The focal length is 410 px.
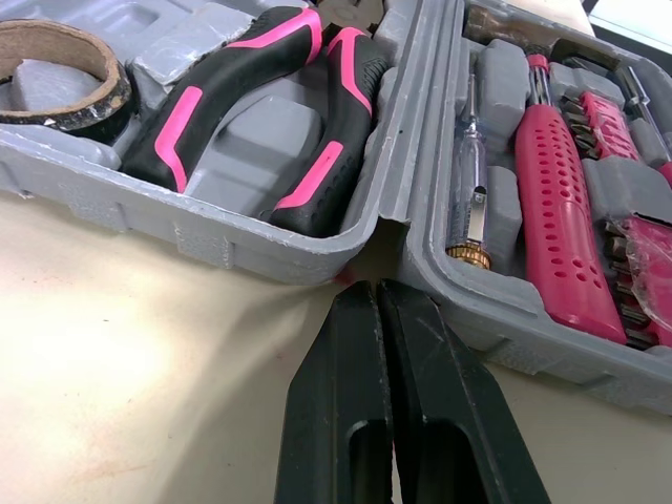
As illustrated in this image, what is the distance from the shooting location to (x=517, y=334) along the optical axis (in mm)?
85

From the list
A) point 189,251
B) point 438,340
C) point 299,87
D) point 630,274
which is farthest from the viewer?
point 299,87

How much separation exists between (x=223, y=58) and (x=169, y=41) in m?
0.018

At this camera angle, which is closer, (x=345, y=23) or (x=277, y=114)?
(x=277, y=114)

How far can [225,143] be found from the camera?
115 millimetres

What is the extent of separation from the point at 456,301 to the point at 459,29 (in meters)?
0.135

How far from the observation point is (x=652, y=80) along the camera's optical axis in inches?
7.93

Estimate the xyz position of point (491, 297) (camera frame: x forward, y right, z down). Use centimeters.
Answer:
(8.4, 3.1, 0.8)

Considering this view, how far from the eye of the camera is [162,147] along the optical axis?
9.0cm

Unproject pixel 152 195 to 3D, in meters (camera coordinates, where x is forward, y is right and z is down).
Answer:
(0.078, -0.036, -0.012)

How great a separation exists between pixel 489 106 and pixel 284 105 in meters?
0.073

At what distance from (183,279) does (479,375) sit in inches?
2.77

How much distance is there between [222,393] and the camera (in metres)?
0.087

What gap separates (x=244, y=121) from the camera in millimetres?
117

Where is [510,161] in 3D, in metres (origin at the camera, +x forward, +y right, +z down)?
(0.144, 0.059, -0.034)

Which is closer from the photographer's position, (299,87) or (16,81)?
(16,81)

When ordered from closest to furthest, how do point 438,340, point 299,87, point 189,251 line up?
point 438,340
point 189,251
point 299,87

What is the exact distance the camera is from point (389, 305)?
8.4 cm

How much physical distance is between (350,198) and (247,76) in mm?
50

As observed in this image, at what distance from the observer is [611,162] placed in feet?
0.457

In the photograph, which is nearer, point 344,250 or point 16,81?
point 344,250

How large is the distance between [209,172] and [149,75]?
3.0 cm

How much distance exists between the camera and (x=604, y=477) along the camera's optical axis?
0.096m
